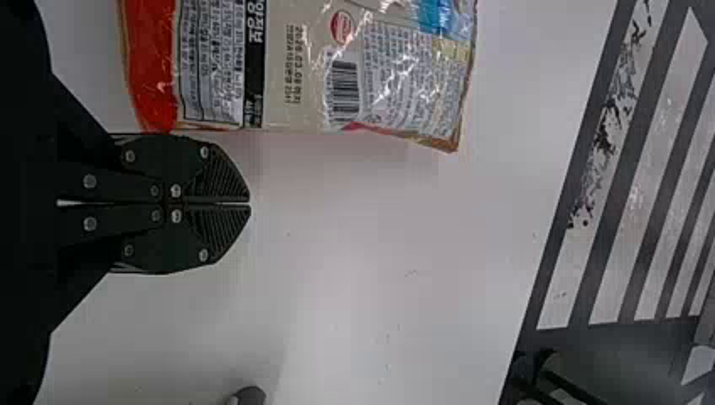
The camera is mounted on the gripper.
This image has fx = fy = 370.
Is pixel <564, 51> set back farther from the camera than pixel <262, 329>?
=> Yes.
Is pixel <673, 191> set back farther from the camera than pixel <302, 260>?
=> Yes.
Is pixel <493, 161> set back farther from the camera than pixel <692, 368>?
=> No.
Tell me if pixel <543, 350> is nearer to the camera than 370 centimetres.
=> Yes.
